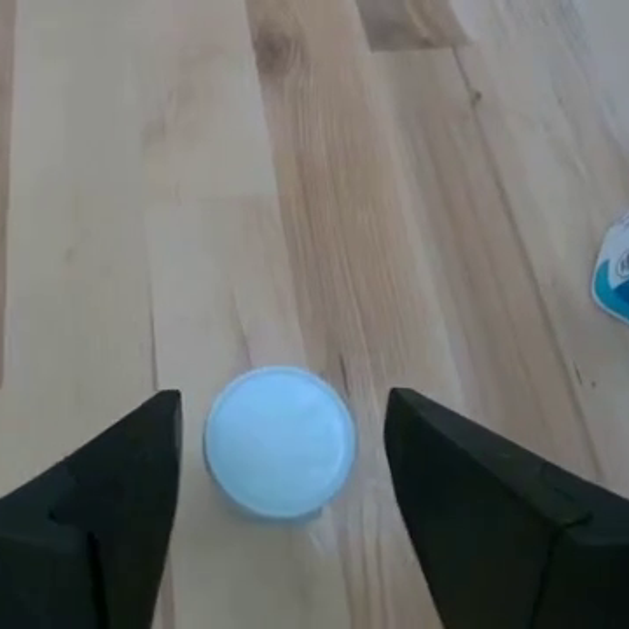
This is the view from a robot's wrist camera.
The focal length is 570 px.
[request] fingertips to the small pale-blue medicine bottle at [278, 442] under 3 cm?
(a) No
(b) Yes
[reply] (b) Yes
